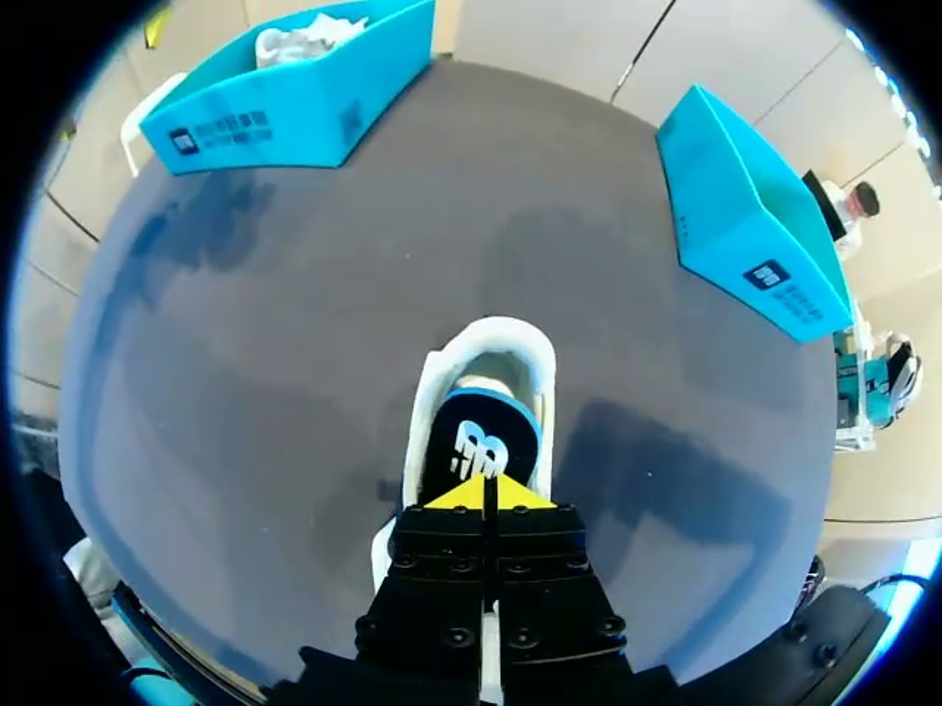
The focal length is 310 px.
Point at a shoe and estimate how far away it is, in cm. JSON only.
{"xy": [486, 393], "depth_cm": 13.4}
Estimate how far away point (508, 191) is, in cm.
28.7
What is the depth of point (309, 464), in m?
0.21
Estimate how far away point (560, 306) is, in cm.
27.0
